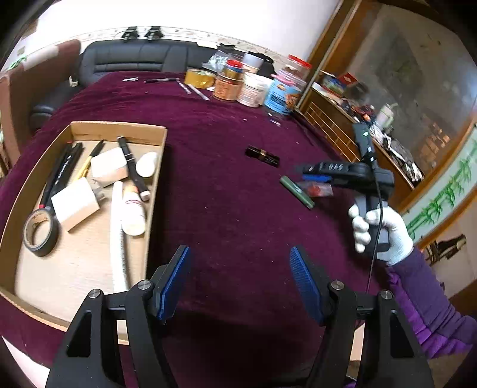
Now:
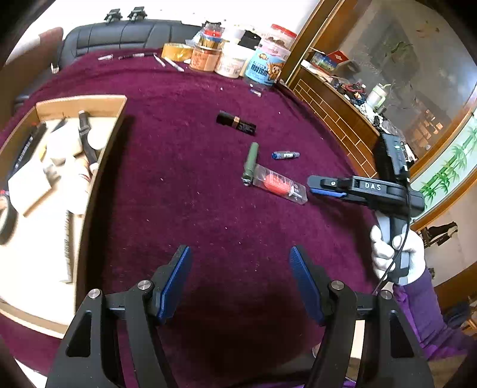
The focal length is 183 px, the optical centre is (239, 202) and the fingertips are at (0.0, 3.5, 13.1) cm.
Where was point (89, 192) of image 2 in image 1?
[150, 218]
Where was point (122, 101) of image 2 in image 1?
[163, 132]
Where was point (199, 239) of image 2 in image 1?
[240, 258]
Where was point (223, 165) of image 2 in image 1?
[255, 195]
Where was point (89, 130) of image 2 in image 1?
[132, 156]
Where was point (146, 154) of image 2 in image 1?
[188, 184]
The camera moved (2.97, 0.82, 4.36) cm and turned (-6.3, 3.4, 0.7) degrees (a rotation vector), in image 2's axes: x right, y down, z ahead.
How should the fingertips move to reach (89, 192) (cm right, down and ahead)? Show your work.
In image 1: (150, 218)
Lens distortion: too large to triangulate
Depth by eye ≈ 11.9 cm
Right of the camera ≈ -12.9 cm
Down from the camera ≈ -0.8 cm
From the fingertips = (right, down, depth) - fingertips = (-12.9, -0.8, 11.9) - (0.0, 3.5, 13.1) = (-12.9, -4.3, -1.2) cm
Would the fingertips close on that exact spot? no
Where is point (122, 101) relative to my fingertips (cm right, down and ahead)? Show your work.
In image 1: (163, 132)
Lens distortion: too large to triangulate
Depth by eye ≈ 20.3 cm
Right of the camera ≈ -17.6 cm
Down from the camera ≈ -15.1 cm
From the fingertips = (right, down, depth) - fingertips = (-17.6, -15.1, 20.3) - (0.0, 3.5, 13.1) = (-17.6, -18.6, 7.2) cm
Would the fingertips close on that exact spot? no
